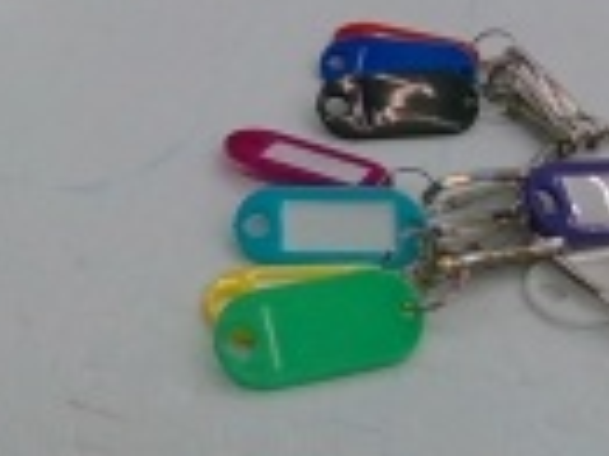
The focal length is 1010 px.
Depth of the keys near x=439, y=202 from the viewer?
268 millimeters
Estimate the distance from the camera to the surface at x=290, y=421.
218 millimeters
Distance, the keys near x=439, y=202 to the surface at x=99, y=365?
98 millimeters
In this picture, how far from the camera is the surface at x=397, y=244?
253 millimeters
